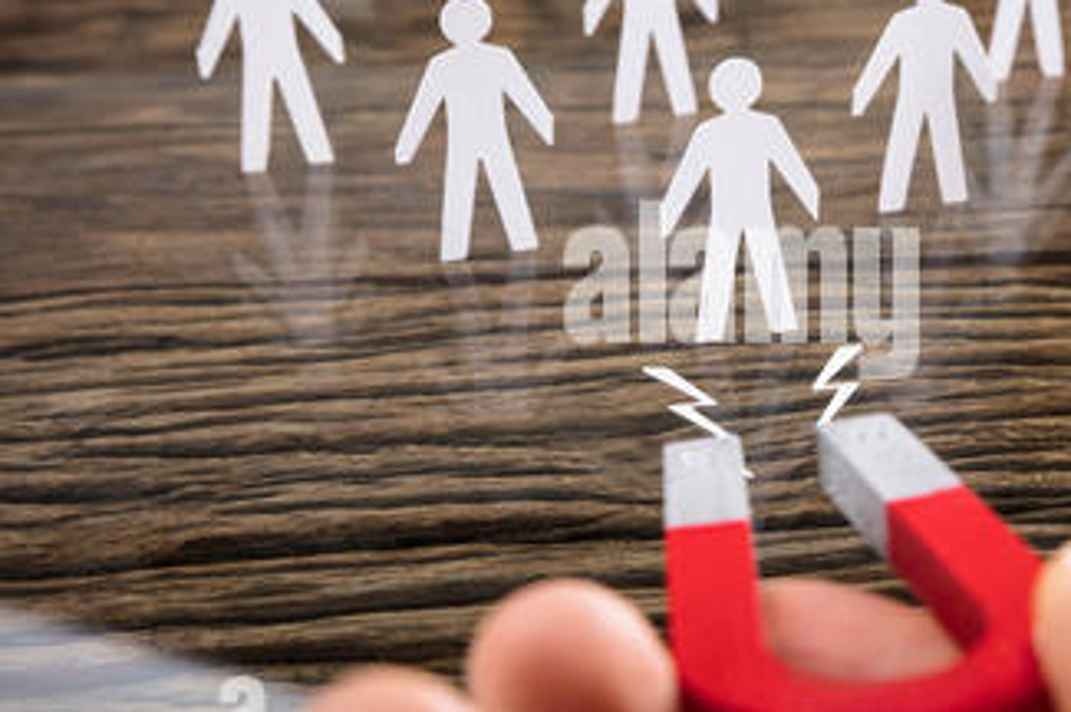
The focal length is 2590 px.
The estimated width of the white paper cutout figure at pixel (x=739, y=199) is 2.2 centimetres.
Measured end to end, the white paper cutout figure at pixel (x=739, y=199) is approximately 3.9 centimetres.
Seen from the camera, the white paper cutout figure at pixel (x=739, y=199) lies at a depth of 36.6 centimetres.
